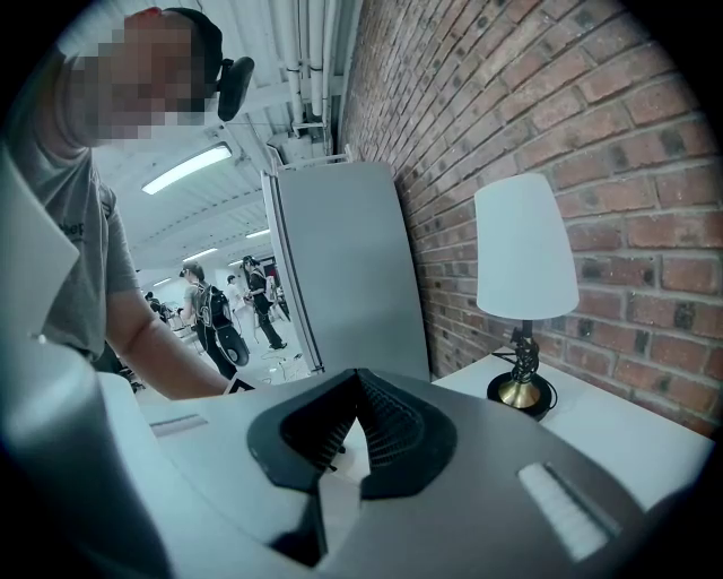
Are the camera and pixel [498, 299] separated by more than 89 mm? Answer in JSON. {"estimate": true}
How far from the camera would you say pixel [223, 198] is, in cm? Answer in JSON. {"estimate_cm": 243.8}
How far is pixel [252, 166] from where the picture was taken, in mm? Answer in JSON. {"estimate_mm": 1985}
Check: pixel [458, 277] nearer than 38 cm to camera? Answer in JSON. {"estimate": false}
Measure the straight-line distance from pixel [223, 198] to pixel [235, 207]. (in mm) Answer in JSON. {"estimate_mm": 292}
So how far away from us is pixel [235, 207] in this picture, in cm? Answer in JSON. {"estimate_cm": 265.0}
